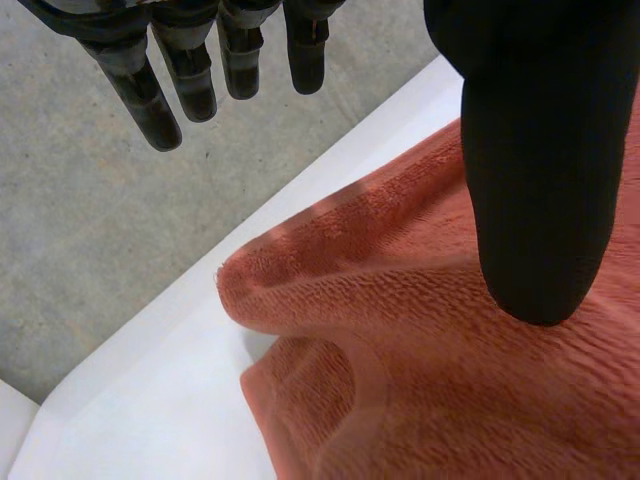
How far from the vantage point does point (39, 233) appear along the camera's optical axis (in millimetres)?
457

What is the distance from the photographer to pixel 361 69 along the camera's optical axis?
0.59 meters

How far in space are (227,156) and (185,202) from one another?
0.274 feet

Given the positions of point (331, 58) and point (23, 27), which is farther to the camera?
point (331, 58)

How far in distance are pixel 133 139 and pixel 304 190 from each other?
0.22 metres

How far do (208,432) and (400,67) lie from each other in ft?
1.92

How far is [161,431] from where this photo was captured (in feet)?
0.80

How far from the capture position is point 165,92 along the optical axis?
485 millimetres

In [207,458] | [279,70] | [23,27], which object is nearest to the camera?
[207,458]

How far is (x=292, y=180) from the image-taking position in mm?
567

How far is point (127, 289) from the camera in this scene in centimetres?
50.6

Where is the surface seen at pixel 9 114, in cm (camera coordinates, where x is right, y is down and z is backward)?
(-34.3, -14.2, -42.8)

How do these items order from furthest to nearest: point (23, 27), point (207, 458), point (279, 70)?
point (279, 70) > point (23, 27) > point (207, 458)

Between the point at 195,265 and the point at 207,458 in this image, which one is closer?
the point at 207,458

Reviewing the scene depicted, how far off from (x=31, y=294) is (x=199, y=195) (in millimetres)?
230

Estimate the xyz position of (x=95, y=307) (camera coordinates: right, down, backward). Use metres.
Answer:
(-0.286, 0.081, -0.494)

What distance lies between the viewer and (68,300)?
0.48m

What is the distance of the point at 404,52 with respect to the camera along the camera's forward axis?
61.4 centimetres

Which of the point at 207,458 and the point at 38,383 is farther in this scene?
the point at 38,383

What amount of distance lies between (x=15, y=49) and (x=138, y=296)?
0.31 m

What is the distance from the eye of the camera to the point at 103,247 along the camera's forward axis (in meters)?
0.49

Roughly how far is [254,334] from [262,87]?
384mm

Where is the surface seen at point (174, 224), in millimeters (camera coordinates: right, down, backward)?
(-193, -25, -517)
